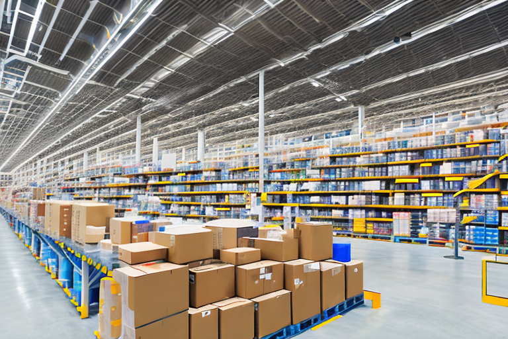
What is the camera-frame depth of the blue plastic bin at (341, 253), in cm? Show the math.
Opposite edges: (341, 242), (341, 262)
True size across the view ≈ 22.5 cm
Size in pixels = 262 - 242 = 20 px
Focal length ≈ 310 px
Depth = focal length · true size / size in pixels = 310 · 22.5 / 20 = 348.8 cm
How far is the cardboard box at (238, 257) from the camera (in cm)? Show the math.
Opposite edges: (220, 259), (260, 253)
True size across the view ≈ 36.5 cm
Size in pixels = √((260 - 220)² + (259 - 253)²) = 40 px
Depth = focal length · true size / size in pixels = 310 · 36.5 / 40 = 282.9 cm
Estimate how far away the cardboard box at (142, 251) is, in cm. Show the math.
Opposite edges: (119, 255), (167, 250)
True size across the view ≈ 37.5 cm
Size in pixels = √((167 - 119)² + (255 - 250)²) = 48 px
Depth = focal length · true size / size in pixels = 310 · 37.5 / 48 = 242.2 cm
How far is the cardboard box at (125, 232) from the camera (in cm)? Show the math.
Opposite edges: (110, 219), (144, 219)
True size across the view ≈ 35.2 cm
Size in pixels = 144 - 110 = 34 px
Depth = focal length · true size / size in pixels = 310 · 35.2 / 34 = 320.9 cm
